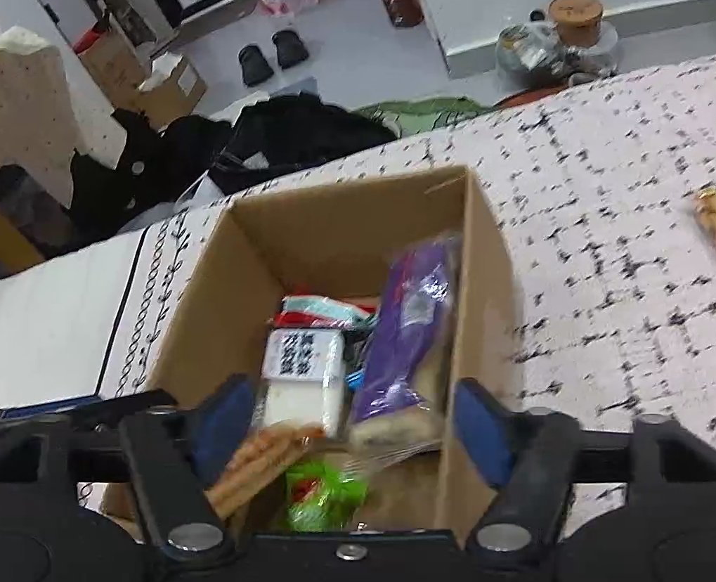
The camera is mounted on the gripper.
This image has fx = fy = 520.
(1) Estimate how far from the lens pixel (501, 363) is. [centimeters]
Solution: 25.2 centimeters
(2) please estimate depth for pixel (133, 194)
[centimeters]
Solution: 135.8 centimeters
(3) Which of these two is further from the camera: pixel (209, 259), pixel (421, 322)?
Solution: pixel (209, 259)
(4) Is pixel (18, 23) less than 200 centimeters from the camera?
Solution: yes
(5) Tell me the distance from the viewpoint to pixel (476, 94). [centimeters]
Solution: 125.6 centimeters
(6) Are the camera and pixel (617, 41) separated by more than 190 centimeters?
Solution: no
